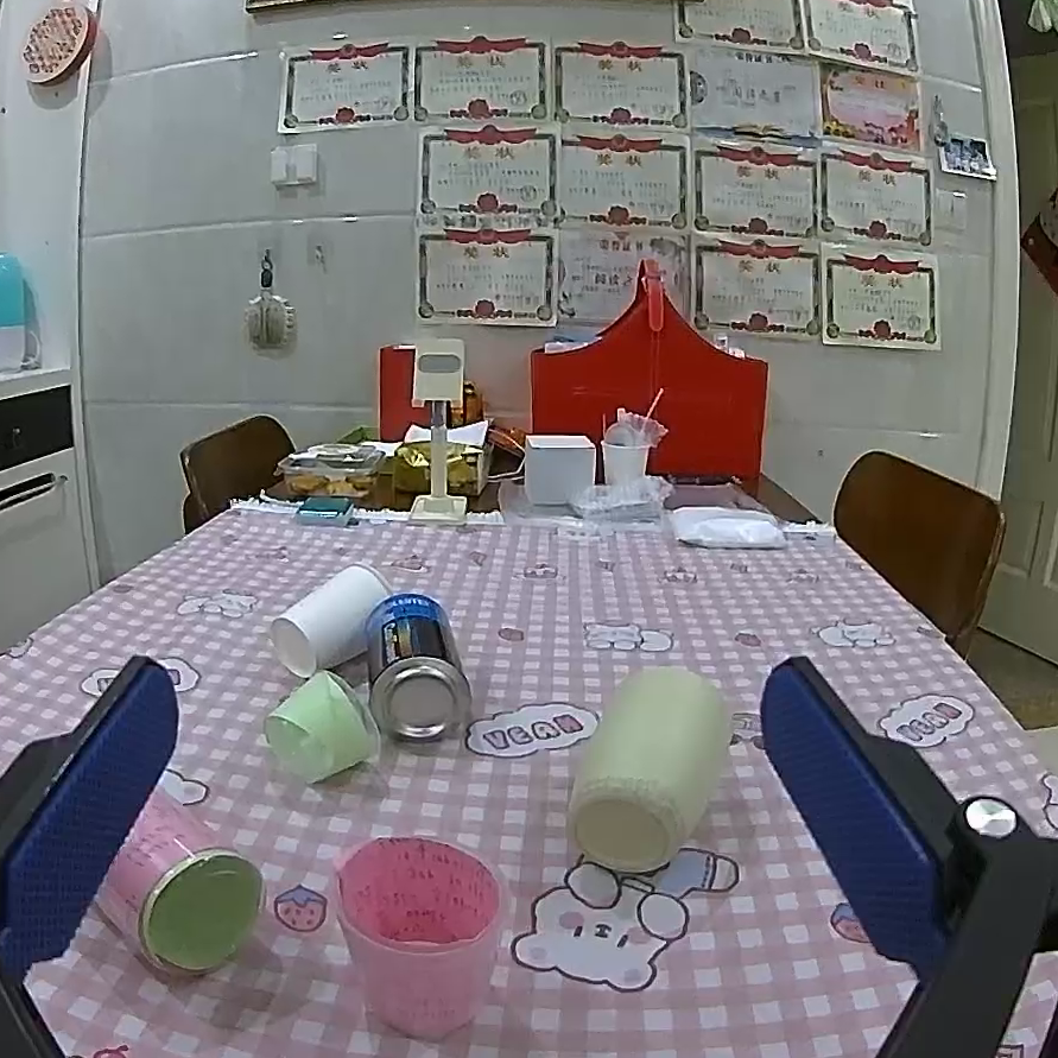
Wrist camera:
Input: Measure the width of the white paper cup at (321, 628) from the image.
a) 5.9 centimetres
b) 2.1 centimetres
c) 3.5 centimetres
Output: a
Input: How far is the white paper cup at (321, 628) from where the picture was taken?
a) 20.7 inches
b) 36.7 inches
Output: a
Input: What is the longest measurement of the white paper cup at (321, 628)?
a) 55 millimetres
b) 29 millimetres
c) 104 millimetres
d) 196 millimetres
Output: c
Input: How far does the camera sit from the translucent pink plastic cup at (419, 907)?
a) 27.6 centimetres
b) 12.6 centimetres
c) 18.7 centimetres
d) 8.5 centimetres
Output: a
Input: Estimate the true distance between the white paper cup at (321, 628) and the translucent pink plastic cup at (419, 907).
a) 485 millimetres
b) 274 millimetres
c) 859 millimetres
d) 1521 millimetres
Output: b
